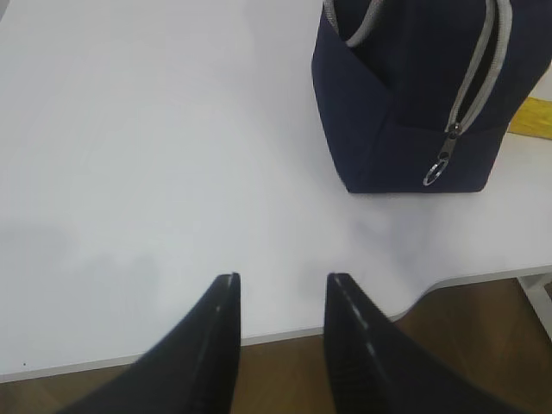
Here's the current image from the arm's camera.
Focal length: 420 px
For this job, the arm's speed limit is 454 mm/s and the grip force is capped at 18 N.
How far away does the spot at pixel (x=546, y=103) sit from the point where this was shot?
about 469 millimeters
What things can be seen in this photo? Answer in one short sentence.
A dark navy zipped bag, part of a yellow object, a white table, a brown floor and two dark gripper fingers are in view.
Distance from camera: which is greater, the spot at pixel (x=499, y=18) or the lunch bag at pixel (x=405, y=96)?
the lunch bag at pixel (x=405, y=96)
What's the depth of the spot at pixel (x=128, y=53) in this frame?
about 547 millimeters
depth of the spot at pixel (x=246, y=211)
about 408 millimeters
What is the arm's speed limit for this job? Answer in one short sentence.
The arm's speed limit is 454 mm/s.
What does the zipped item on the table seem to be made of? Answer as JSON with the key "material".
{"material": "fabric"}
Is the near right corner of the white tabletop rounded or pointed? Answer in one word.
Rounded
